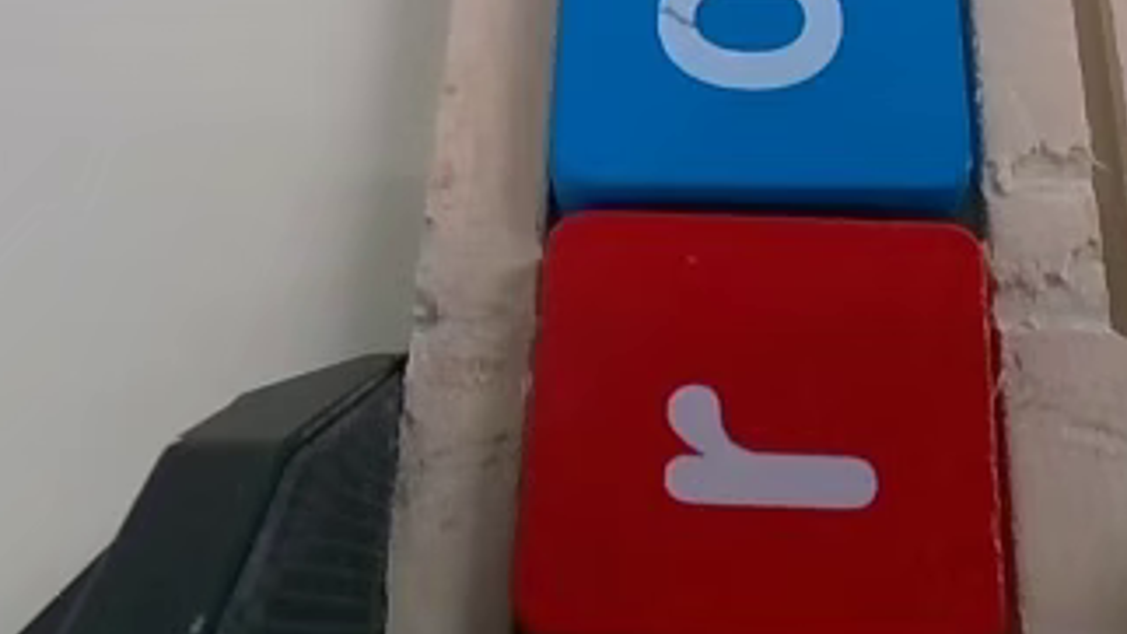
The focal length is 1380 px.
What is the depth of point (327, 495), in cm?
7.8
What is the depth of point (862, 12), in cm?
10.5
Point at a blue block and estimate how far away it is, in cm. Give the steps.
Pixel: (757, 15)
Endpoints: (562, 35), (965, 40)
Size in pixels = √((965 - 562)² + (40 - 35)²) = 403 px
Physical size ≈ 3.0 cm
Depth = focal length · physical size / size in pixels = 1380 · 3.0 / 403 = 10.3 cm
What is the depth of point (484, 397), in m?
0.097
